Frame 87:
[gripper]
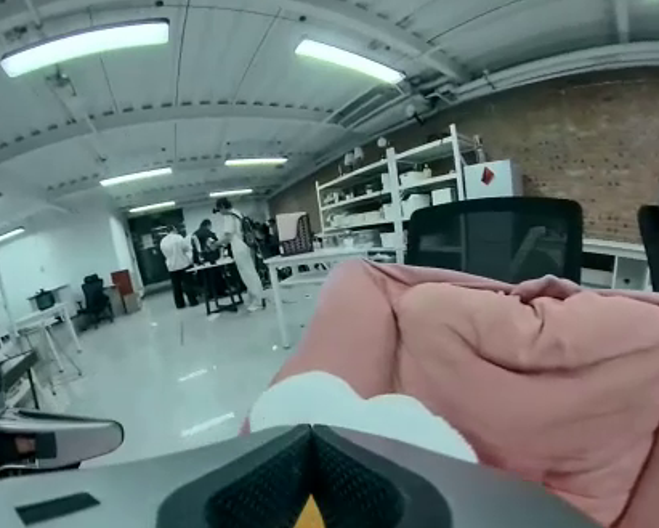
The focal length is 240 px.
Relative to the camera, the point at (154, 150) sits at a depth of 3.39 m.
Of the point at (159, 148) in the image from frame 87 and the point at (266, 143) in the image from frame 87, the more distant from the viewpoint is the point at (266, 143) in the image from frame 87.
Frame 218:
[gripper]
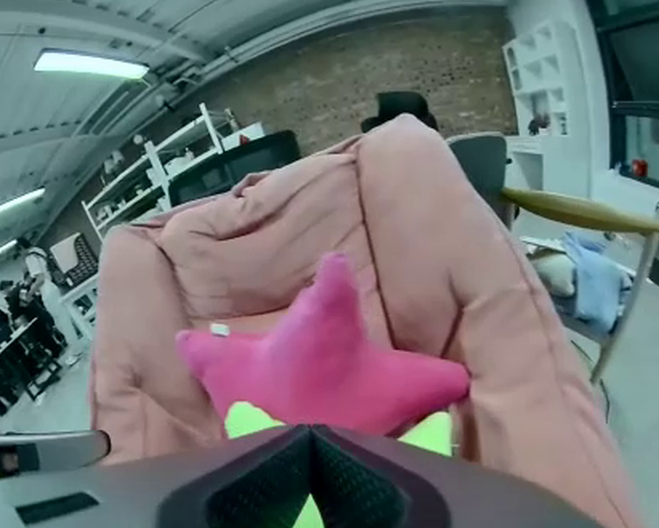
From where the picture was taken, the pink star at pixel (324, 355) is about 0.21 m away.
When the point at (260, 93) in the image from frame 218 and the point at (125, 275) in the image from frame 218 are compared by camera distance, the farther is the point at (260, 93) in the image from frame 218.
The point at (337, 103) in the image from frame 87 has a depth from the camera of 3.45 m.
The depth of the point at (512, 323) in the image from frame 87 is 0.22 m.
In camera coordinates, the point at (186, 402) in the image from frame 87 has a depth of 1.28 m.
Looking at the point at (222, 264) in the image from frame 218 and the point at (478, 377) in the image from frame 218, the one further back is the point at (222, 264) in the image from frame 218.
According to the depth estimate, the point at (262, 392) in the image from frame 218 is 0.22 m from the camera.
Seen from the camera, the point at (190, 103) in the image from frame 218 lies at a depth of 2.94 m.
